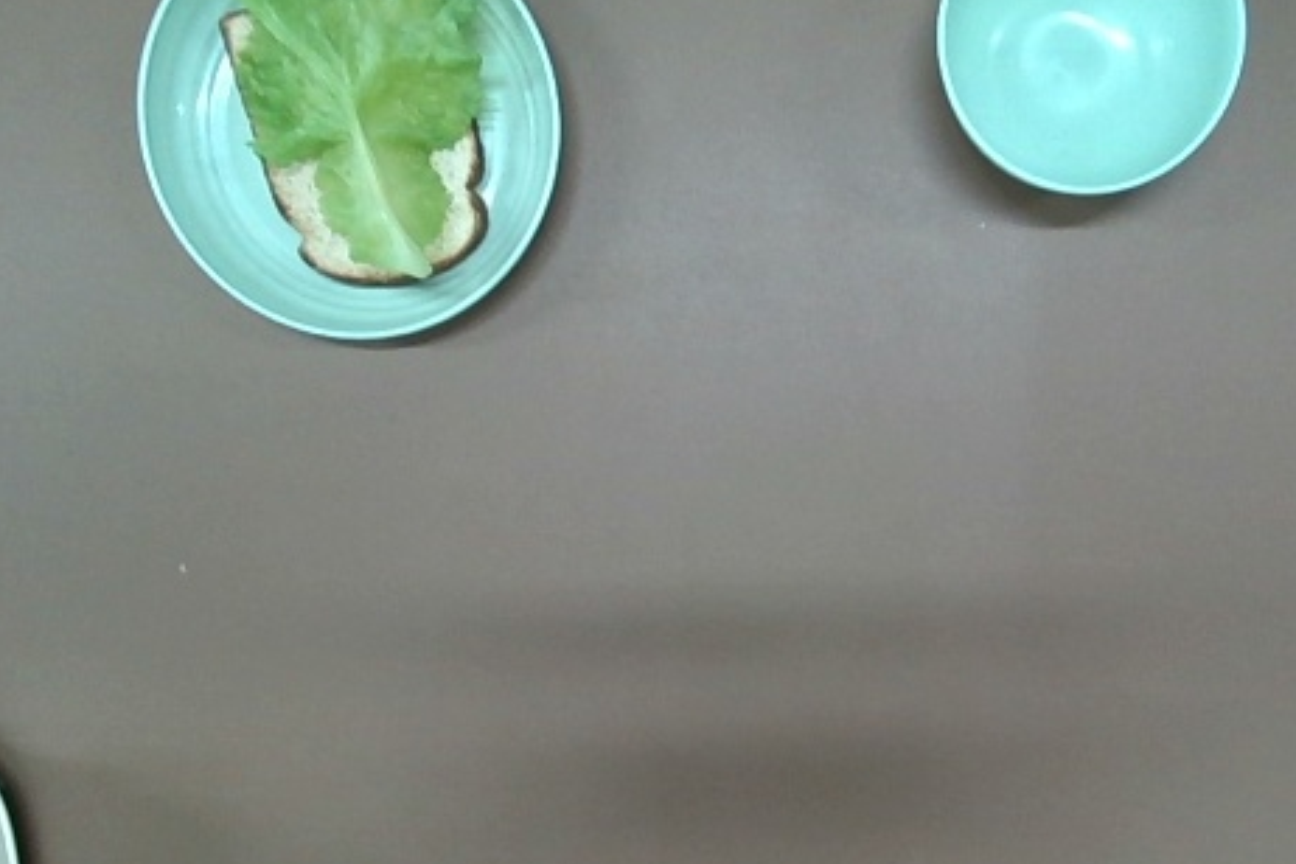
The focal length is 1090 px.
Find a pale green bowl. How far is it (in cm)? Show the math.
Location: (1095, 7)
Endpoints: (938, 33), (1244, 33)
Apparent size = 1244 - 938 = 306 px
Real size ≈ 13.4 cm
Distance = focal length · real size / apparent size = 1090 · 13.4 / 306 = 47.7 cm
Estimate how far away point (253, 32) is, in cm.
50.3
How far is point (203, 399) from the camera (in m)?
0.554
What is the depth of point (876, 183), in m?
0.533
